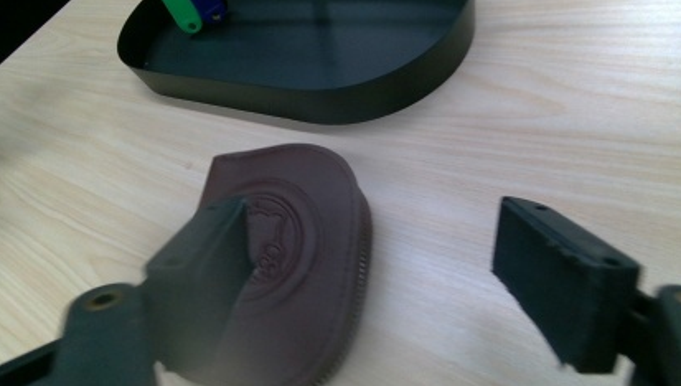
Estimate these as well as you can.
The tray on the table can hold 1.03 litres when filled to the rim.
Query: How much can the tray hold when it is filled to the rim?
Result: 1.03 litres
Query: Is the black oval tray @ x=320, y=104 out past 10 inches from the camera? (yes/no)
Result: no
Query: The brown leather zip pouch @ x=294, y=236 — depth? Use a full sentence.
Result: The range from the camera to the brown leather zip pouch @ x=294, y=236 is 6.0 inches.
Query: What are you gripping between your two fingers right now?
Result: Nothing, the gripper is open.
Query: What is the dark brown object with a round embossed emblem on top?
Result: A zip pouch.
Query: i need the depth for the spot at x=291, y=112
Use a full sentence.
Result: The spot at x=291, y=112 appears at a camera distance of 8.8 inches.
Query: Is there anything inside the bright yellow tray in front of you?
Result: The tray is black, not yellow, and it has a green item and a blue item in it.
